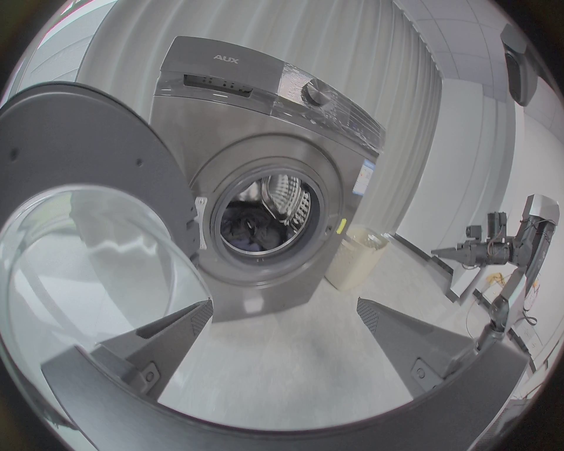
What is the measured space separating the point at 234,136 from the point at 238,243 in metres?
0.373

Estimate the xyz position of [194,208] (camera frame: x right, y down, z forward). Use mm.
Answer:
(-151, -28, 242)

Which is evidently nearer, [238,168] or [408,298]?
[238,168]

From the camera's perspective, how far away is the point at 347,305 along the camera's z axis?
0.783 metres

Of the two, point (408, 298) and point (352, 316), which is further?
point (408, 298)

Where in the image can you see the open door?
(88,135)

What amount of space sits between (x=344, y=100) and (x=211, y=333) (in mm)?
862

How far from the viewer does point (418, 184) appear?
1.764 meters

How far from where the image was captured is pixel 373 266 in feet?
3.076

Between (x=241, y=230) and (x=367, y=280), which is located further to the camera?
(x=367, y=280)

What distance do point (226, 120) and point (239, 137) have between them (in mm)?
40

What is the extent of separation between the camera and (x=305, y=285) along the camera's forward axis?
0.607 m

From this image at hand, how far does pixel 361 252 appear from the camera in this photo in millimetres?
733

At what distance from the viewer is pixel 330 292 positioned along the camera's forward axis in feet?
2.806

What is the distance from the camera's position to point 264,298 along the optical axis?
54.3cm

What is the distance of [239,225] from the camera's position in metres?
0.572

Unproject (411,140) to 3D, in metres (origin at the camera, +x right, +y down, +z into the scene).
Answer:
(1.472, -0.952, 1.239)

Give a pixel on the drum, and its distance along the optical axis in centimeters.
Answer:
(267, 220), 58.8 centimeters

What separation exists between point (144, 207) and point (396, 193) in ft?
7.098
